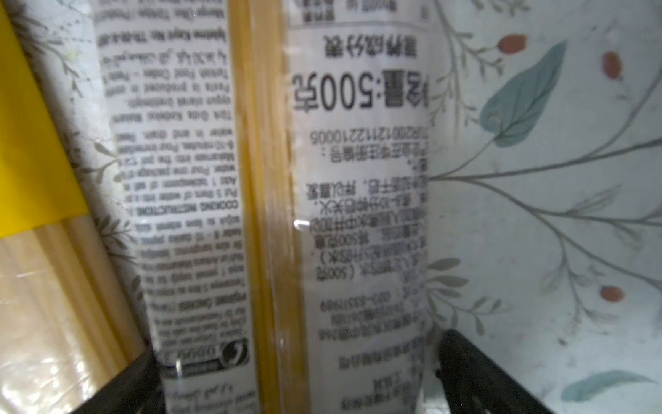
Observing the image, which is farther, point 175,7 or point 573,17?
point 573,17

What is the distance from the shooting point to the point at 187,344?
0.066 metres

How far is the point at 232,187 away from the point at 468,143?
76 mm

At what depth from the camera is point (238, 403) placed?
0.069m

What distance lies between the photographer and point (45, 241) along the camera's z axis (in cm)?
7.4

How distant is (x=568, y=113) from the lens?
0.282 feet

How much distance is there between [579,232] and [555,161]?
0.025 m

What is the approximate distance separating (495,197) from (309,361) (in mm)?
77

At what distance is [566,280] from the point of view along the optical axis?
0.096 meters

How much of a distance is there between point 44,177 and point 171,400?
0.249 feet

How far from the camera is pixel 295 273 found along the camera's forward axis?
65mm

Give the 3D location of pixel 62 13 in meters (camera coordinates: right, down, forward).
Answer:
(-0.090, -0.061, 0.078)

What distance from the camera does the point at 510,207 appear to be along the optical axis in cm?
9.1

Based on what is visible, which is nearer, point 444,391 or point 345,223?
point 345,223

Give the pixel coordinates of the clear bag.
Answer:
[270, 213]

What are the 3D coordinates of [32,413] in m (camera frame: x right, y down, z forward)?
(-0.093, 0.060, 0.075)

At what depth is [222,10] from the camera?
0.188 feet
